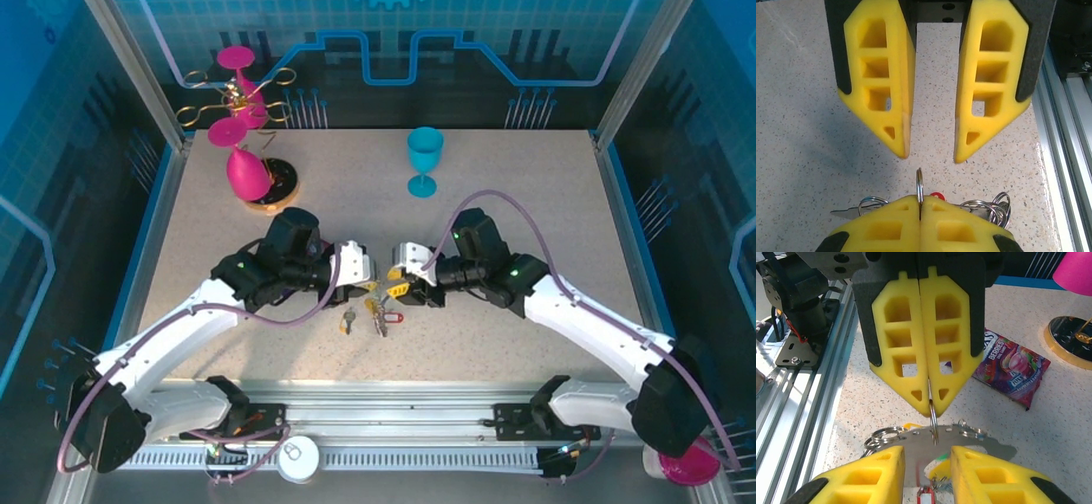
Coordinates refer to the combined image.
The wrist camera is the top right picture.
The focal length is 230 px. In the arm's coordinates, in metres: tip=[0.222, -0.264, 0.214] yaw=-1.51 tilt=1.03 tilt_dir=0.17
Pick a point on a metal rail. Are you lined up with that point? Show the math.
Metal rail: at (1076, 161)
Spot straight below the gripper: (953, 245)
Offset right in the image ≈ 0.158 m
Offset up in the image ≈ 0.093 m
Image right, in the arm's axes = (cos(yaw), sin(yaw)) = (cos(-1.51), sin(-1.51)) = (0.061, -0.998)
Image up, in the arm's axes = (-sin(yaw), cos(yaw)) = (0.998, 0.061)
Move = offset right × image right + offset up × image up = 0.158 × (0.061, -0.998) + 0.093 × (0.998, 0.061) = (0.102, -0.152) m
Target = tip + move = (0.222, -0.264) + (0.102, -0.152) = (0.324, -0.416) m
Length of the move = √(0.102² + (-0.152)²) = 0.183 m
Lined up (within 0.02 m)? 0.183 ≥ 0.02, so no
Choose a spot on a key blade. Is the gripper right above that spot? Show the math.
Key blade: at (844, 212)
Spot straight below the gripper: (953, 245)
Offset right in the image ≈ -0.142 m
Offset up in the image ≈ 0.039 m
Image right, in the arm's axes = (cos(yaw), sin(yaw)) = (cos(-1.51), sin(-1.51)) = (0.061, -0.998)
Image up, in the arm's axes = (-sin(yaw), cos(yaw)) = (0.998, 0.061)
Move = offset right × image right + offset up × image up = -0.142 × (0.061, -0.998) + 0.039 × (0.998, 0.061) = (0.030, 0.144) m
Target = tip + move = (0.222, -0.264) + (0.030, 0.144) = (0.252, -0.120) m
Length of the move = √(0.030² + 0.144²) = 0.147 m
Lined up (within 0.02 m)? 0.147 ≥ 0.02, so no
